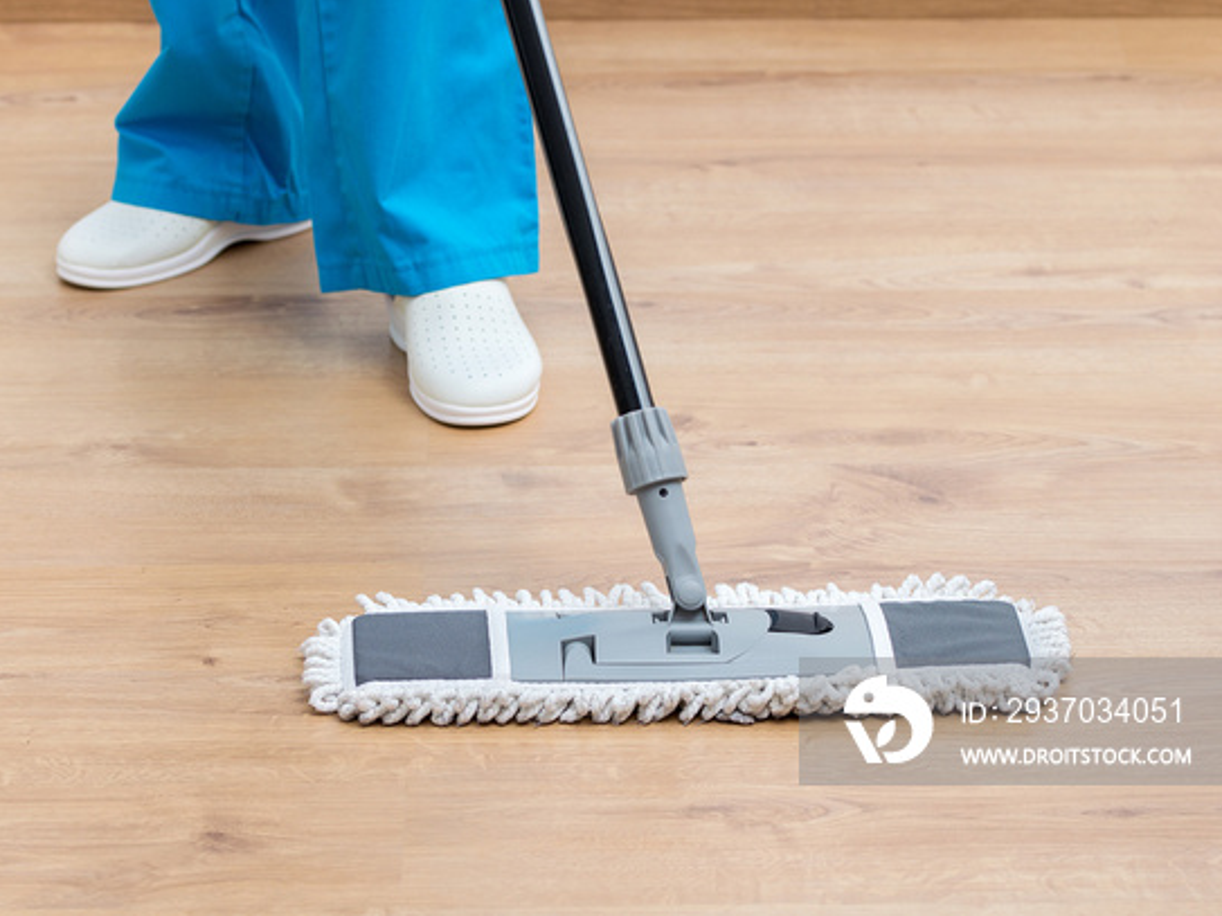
Operator: Give the depth of the shoe sole near (176, 259) relative to the camera. Answer in m. Leave out the unit.
Robot: 2.21
Operator: From the camera's point of view, is the white shoe near (147, 246) more than 3.9 metres away?
Robot: nope
Operator: in the picture how much farther away point (1126, 19) is than point (97, 509)
Answer in m. Leave out the unit.
Robot: 0.76
Operator: How far is the white mop fringe from me, looking through this camera, in m? Leave out the unit.
Robot: 1.67
Operator: What depth does the camera see point (192, 66) at, in m? Leave out the unit.
Robot: 2.15
Operator: What's the distance to point (966, 172) from the camera position, in m? Leave out the unit.
Robot: 2.33
Operator: Give the 3D distance separating point (1126, 19) and the white shoe near (147, 246). Answer in m. Leave out the unit.
Robot: 1.14
